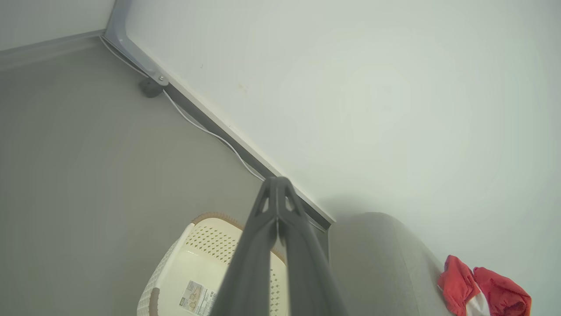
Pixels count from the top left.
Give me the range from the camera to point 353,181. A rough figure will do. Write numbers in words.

eight hundred fifty-three millimetres

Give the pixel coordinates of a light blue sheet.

not in frame

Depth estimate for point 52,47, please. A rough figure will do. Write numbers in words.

four hundred eighty-six millimetres

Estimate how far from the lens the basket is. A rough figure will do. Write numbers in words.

five hundred four millimetres

